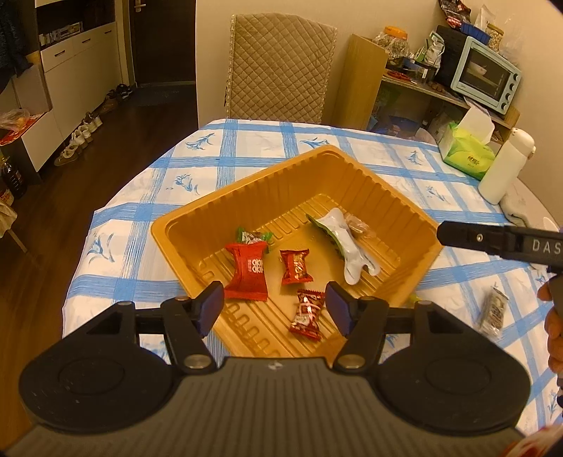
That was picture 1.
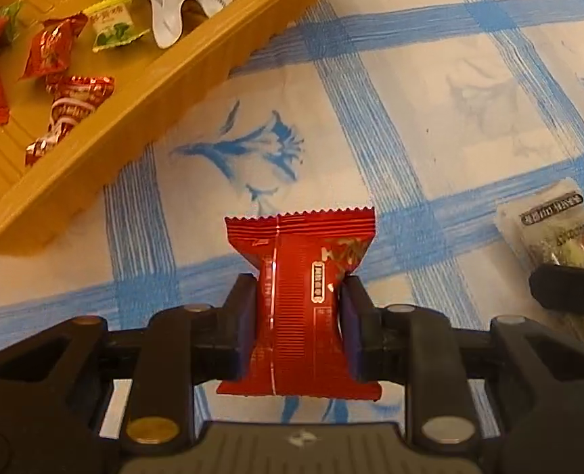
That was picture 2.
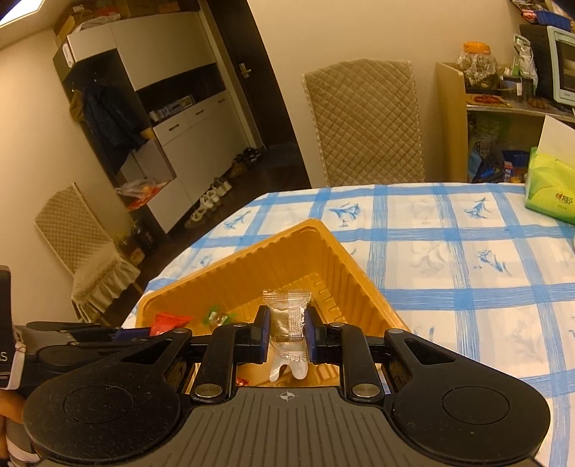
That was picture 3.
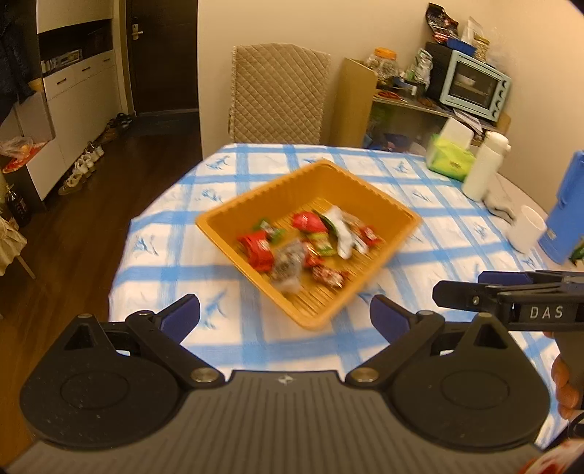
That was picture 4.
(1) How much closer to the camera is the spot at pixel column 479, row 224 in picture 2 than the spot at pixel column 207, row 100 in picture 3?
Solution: 2117 mm.
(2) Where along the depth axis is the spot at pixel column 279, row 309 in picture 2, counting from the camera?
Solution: 149 mm.
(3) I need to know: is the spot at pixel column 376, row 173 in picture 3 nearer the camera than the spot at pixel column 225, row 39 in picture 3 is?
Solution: Yes.
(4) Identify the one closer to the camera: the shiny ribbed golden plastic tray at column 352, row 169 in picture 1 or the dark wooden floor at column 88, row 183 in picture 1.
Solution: The shiny ribbed golden plastic tray.
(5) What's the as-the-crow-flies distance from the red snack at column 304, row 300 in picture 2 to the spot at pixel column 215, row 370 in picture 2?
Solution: 55 mm.
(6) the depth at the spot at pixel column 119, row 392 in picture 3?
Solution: 49 mm.
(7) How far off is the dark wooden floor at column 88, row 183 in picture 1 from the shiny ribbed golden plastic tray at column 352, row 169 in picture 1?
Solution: 1689 mm.
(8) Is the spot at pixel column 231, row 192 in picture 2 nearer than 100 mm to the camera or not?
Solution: No.
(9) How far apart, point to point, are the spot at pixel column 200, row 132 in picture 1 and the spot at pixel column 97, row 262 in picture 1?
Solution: 311 mm.
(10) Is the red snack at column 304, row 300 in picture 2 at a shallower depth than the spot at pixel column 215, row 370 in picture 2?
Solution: No.
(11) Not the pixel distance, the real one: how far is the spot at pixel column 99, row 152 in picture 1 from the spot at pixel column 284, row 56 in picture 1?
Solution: 1531 mm.
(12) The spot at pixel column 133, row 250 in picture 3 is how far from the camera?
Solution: 1962 mm.
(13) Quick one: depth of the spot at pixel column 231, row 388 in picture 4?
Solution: 55 mm.
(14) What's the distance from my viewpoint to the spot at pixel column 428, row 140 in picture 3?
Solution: 1035 mm.
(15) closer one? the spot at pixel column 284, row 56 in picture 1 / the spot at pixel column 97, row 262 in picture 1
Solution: The spot at pixel column 97, row 262 in picture 1.
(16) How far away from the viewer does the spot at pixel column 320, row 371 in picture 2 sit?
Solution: 147 mm.
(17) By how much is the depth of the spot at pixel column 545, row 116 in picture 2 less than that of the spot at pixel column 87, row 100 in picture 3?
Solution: 1152 mm.
